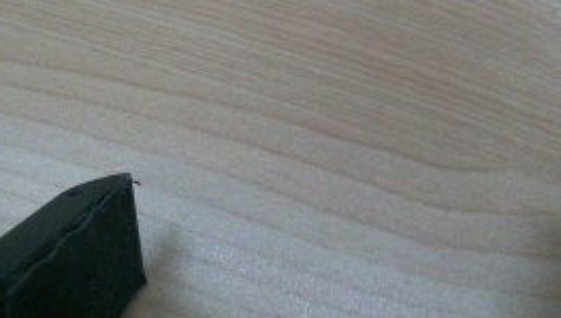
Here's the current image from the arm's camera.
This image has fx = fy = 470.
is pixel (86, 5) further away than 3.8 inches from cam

yes

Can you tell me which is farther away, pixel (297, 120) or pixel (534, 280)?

The more distant is pixel (297, 120).

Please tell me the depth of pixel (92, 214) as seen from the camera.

Depth: 2.9 inches.

